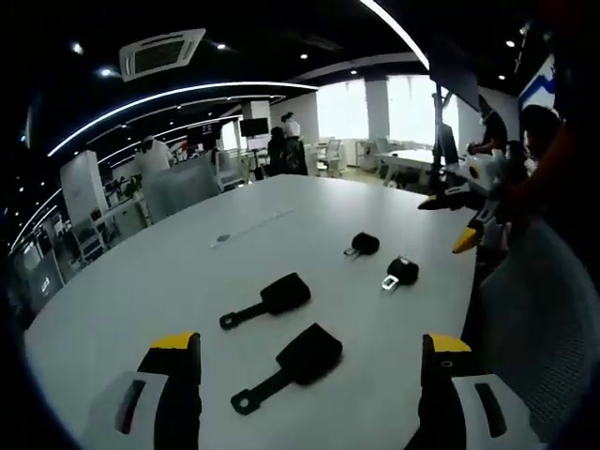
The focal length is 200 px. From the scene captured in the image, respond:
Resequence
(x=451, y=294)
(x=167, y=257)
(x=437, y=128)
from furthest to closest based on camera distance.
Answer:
(x=437, y=128), (x=167, y=257), (x=451, y=294)

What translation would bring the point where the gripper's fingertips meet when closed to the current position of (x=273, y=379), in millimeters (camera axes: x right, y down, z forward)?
(-49, 116, 87)

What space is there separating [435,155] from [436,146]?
4.8cm

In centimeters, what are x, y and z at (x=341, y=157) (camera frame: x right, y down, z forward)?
(77.1, -200.1, 445.7)

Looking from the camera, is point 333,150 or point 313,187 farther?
point 333,150

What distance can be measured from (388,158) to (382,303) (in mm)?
1922

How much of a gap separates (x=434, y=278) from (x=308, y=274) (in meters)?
0.245

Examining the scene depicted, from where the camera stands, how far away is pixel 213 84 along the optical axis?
3.190 m

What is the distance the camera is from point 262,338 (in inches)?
10.33

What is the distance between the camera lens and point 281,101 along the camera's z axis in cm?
527.9

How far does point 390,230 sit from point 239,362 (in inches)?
17.63

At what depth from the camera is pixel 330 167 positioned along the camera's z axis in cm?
422.9

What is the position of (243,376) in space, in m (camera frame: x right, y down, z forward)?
(-0.088, 0.181, 0.208)

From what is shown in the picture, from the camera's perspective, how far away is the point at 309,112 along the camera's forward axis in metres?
4.803

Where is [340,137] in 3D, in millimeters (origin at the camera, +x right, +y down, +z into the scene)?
(787, -2602, 4518)

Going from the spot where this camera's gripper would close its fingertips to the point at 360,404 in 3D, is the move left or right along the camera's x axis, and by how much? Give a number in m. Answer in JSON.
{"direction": "right", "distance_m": 0.055}

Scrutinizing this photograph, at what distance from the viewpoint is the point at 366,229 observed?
50.5 cm

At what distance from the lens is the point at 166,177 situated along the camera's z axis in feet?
2.882

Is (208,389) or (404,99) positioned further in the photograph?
(404,99)

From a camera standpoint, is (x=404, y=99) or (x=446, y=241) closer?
(x=446, y=241)

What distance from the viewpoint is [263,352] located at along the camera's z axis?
0.242 m

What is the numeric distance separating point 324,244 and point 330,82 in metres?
5.514

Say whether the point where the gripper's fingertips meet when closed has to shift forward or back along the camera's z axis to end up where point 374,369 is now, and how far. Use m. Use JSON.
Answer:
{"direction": "forward", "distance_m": 0.087}

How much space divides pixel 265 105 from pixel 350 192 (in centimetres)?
624.6

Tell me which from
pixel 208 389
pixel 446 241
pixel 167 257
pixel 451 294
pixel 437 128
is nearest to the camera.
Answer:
pixel 208 389

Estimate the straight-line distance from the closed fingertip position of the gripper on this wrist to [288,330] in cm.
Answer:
17.8

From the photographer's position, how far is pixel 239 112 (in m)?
5.393
